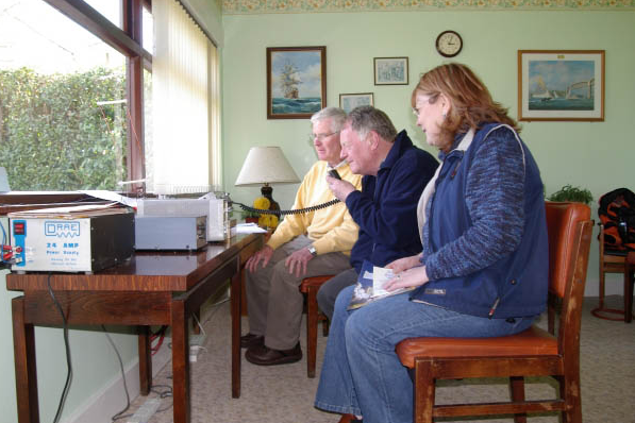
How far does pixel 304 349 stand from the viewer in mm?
2677

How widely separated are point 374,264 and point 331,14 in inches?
116

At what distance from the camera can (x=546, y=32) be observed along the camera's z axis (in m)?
4.00

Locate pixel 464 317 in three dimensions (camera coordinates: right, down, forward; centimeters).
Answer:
(36, 26, 118)

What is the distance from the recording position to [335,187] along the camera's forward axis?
177 cm

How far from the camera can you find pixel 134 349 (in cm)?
206

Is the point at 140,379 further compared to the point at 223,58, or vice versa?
the point at 223,58

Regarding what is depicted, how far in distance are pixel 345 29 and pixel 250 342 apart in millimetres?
2707

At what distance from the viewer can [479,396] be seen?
2060mm

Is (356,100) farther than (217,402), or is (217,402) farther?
(356,100)

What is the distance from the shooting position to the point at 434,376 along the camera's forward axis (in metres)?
1.14

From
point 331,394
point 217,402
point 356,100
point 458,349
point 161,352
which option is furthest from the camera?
point 356,100

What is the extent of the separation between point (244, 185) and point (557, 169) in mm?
2659

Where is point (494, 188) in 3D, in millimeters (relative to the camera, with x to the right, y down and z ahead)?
(403, -52, 1096)

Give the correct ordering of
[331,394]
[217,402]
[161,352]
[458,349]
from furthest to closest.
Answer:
[161,352], [217,402], [331,394], [458,349]

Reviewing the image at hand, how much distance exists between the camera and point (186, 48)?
9.96ft

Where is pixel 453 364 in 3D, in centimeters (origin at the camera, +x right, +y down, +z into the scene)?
(33, 37, 116)

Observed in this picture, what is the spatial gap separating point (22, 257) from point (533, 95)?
400cm

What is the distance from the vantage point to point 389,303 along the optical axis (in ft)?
4.16

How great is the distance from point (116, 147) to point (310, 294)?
1166 millimetres

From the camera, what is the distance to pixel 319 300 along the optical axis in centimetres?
212

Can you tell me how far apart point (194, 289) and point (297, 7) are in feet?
11.1

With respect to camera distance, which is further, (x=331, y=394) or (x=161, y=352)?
(x=161, y=352)
